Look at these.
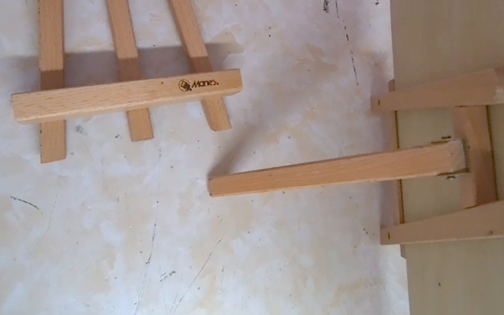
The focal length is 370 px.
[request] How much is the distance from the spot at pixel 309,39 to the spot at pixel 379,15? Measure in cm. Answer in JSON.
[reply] {"answer_cm": 11.3}
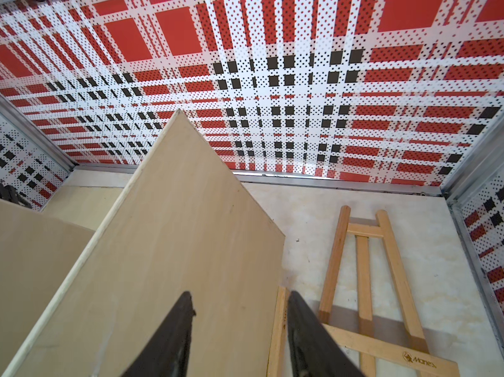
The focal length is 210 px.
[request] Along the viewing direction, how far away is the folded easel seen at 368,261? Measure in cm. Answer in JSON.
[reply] {"answer_cm": 42.0}
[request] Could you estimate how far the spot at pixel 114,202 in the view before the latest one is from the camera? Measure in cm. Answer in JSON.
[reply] {"answer_cm": 35.1}
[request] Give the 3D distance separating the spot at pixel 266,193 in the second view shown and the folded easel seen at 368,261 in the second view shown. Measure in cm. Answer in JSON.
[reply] {"answer_cm": 25.8}
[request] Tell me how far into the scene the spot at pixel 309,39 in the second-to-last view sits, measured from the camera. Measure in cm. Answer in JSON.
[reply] {"answer_cm": 44.5}
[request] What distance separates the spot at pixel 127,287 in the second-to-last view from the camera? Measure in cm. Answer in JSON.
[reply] {"answer_cm": 34.9}
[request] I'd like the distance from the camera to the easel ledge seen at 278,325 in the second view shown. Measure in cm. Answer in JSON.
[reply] {"answer_cm": 34.5}
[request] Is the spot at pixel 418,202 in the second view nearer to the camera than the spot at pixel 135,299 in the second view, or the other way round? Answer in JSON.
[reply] {"answer": "spot at pixel 135,299 in the second view"}
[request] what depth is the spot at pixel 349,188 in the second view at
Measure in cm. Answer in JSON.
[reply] {"answer_cm": 55.6}
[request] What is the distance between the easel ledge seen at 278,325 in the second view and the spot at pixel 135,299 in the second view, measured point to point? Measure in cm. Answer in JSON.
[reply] {"answer_cm": 25.2}
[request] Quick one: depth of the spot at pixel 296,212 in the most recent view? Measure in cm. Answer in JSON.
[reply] {"answer_cm": 51.8}
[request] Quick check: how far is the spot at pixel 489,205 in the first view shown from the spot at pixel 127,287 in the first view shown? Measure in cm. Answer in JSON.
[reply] {"answer_cm": 29.9}
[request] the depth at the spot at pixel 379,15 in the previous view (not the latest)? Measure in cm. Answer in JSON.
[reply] {"answer_cm": 48.6}
